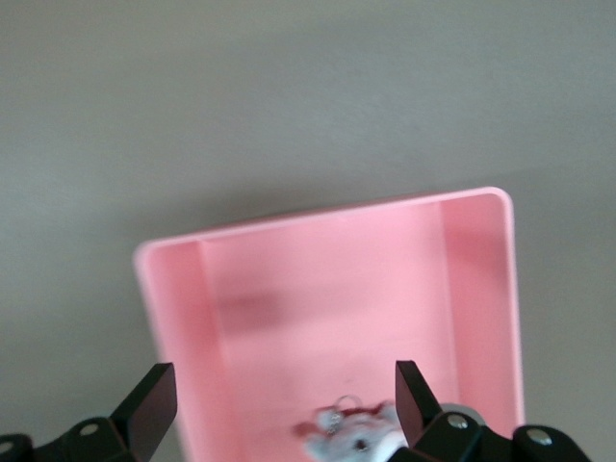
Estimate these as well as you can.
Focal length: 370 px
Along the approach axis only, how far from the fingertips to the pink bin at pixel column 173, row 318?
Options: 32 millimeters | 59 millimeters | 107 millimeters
107 millimeters
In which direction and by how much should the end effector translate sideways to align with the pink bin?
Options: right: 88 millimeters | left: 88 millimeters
left: 88 millimeters
